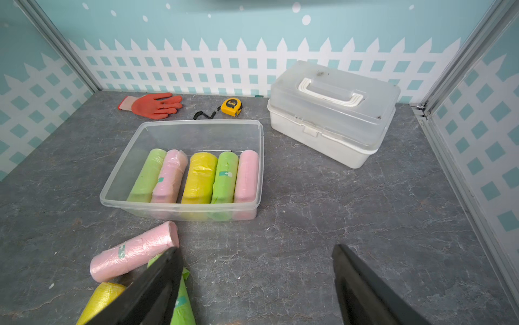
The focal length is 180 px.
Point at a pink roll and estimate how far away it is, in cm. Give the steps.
Pixel: (116, 261)
Opposite edges: (129, 240), (140, 265)
Size in the image = √((140 - 129)² + (265 - 240)²) = 27 px
Actual size ≈ 4.6 cm
Distance from the camera = focal length × actual size / size in the image = 180 × 4.6 / 27 = 30.7 cm
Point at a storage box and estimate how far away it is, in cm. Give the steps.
Pixel: (330, 107)
Opposite edges: (270, 97), (386, 130)
Size in the image = √((386 - 270)² + (130 - 97)²) = 121 px
Actual size ≈ 25.2 cm
Distance from the camera = focal length × actual size / size in the image = 180 × 25.2 / 121 = 37.5 cm
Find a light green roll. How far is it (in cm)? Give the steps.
Pixel: (145, 184)
Opposite edges: (139, 173), (157, 181)
Size in the image = √((157 - 139)² + (181 - 173)²) = 20 px
Actual size ≈ 4.6 cm
Distance from the camera = focal length × actual size / size in the image = 180 × 4.6 / 20 = 41.4 cm
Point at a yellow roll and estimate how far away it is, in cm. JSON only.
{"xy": [109, 290], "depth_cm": 28.6}
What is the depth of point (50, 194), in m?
0.453
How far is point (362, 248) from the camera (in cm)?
33.6
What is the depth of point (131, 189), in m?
0.387
